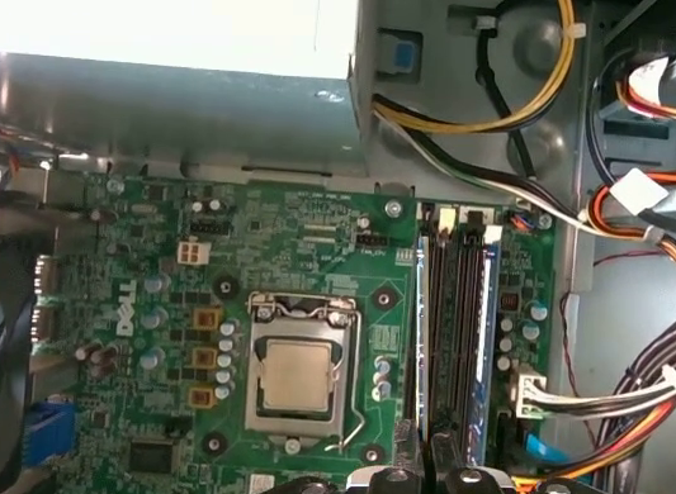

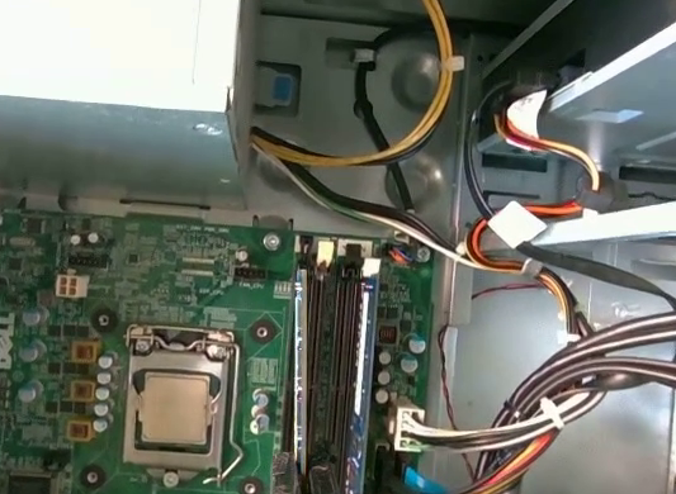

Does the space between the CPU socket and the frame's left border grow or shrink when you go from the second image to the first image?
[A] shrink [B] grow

[B] grow

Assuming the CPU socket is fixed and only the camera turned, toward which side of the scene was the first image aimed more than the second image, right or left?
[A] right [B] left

[B] left

